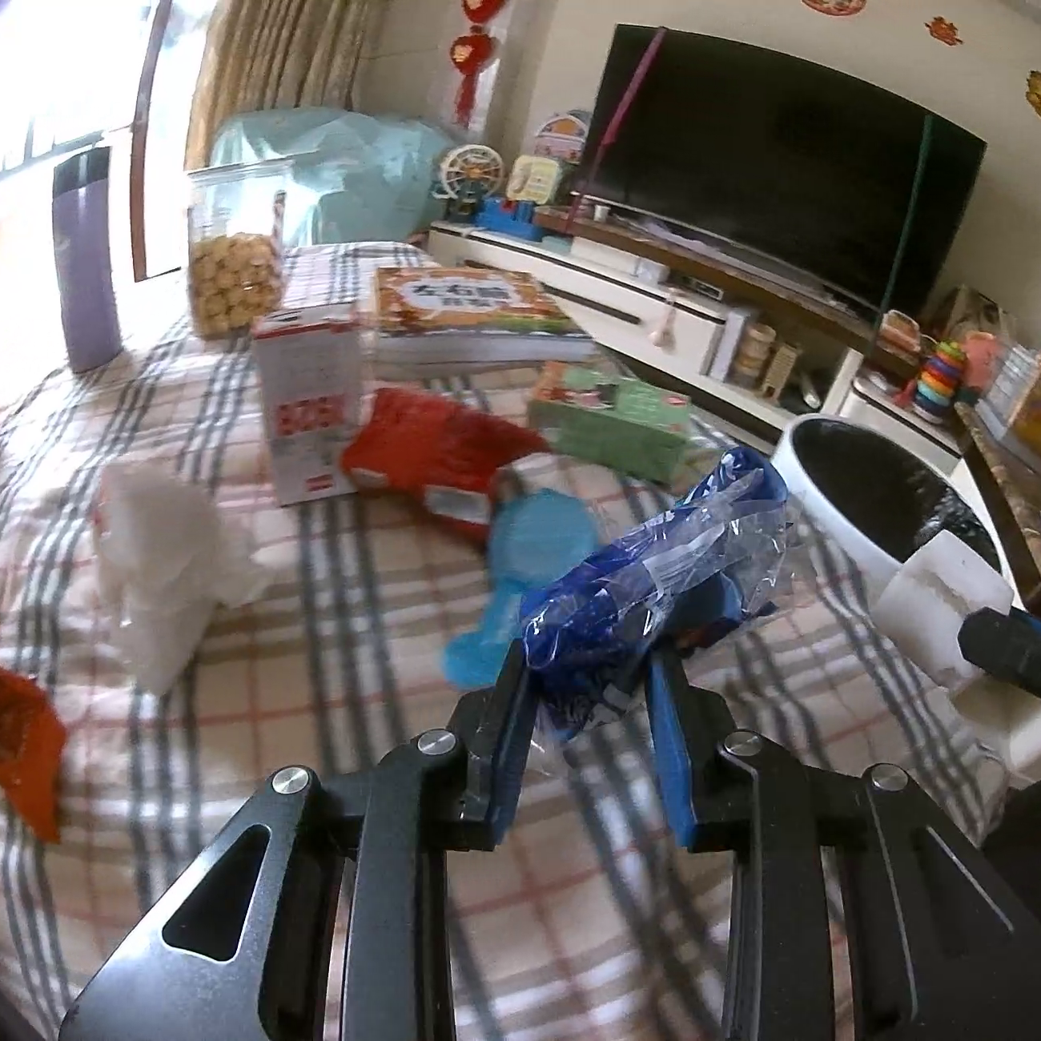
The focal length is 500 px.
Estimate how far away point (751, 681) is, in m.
0.192
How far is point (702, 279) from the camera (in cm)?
137.1
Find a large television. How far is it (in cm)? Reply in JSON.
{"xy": [786, 157], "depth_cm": 106.3}
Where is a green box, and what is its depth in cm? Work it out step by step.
Pixel: (626, 424)
Edges: (532, 395), (687, 444)
Size in the image = √((687 − 532)² + (444 − 395)²) = 163 px
Actual size ≈ 8.2 cm
Distance = focal length × actual size / size in the image = 500 × 8.2 / 163 = 25.2 cm
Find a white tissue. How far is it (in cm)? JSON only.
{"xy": [946, 580], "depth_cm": 14.1}
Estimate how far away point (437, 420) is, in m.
0.191
